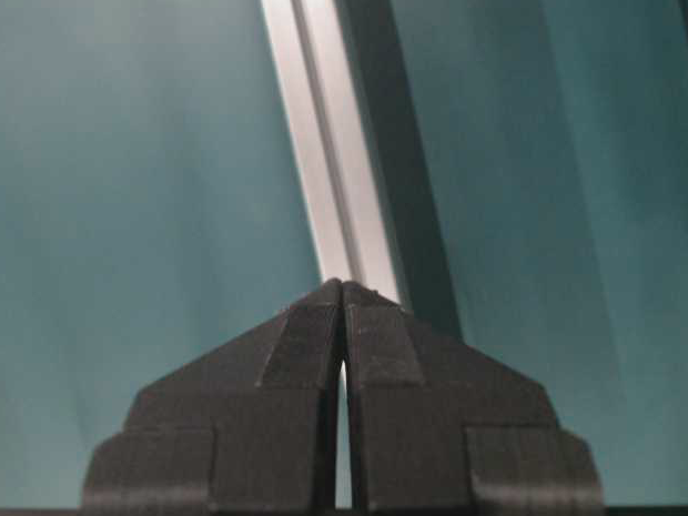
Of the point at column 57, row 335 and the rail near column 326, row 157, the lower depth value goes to the rail near column 326, row 157.
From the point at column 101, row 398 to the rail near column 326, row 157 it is 7 inches.
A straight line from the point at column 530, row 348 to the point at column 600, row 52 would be 6 inches long.
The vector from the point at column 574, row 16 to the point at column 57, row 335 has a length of 12 inches.
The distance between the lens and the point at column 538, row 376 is 13 inches.
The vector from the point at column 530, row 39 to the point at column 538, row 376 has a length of 6 inches.
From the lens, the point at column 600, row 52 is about 13 inches away.
